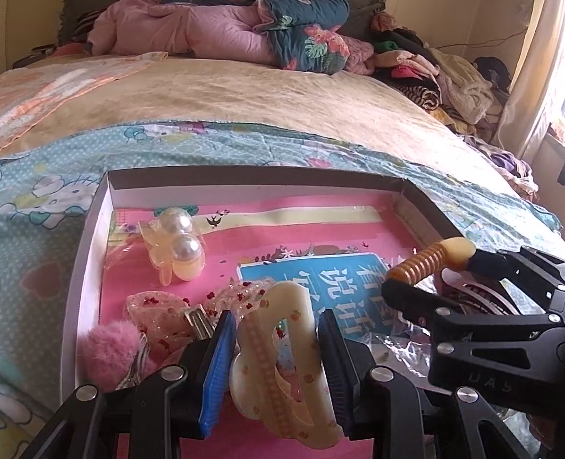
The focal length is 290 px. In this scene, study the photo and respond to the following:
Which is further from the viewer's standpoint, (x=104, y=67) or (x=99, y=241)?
(x=104, y=67)

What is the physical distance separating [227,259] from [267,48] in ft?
3.34

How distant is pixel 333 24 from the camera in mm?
1041

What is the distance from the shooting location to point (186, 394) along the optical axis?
6.7 centimetres

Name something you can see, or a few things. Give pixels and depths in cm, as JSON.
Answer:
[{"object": "box", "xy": [96, 231], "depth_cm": 16.1}]

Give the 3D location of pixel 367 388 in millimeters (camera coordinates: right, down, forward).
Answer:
(24, 44, 70)

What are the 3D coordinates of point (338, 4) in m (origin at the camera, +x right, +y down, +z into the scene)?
(0.254, -1.015, 1.003)

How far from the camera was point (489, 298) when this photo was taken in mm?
181

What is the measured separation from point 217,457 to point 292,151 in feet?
1.09

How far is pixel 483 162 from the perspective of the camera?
26.69 inches

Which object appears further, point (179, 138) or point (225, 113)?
point (225, 113)

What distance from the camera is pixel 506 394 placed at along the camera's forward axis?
0.252 feet

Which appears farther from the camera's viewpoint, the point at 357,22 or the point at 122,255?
the point at 357,22

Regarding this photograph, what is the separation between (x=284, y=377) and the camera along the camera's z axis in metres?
0.11

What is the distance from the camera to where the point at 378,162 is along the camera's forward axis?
1.321 feet

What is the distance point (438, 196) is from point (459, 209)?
39mm

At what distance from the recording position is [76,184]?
228mm
